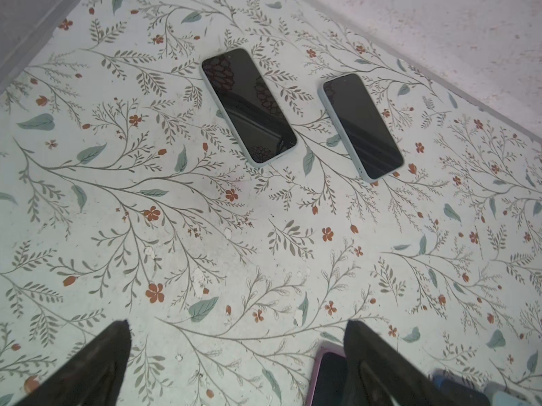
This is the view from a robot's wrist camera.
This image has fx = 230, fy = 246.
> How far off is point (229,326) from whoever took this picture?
approx. 23.5 cm
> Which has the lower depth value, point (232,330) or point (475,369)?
point (232,330)
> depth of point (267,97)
approx. 30.6 cm
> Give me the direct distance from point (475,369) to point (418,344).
approx. 8.3 cm
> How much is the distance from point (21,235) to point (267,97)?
approx. 30.3 cm
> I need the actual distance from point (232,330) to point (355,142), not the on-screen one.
approx. 27.4 cm
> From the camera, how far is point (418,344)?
approx. 30.9 cm
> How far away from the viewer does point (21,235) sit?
approx. 18.6 cm
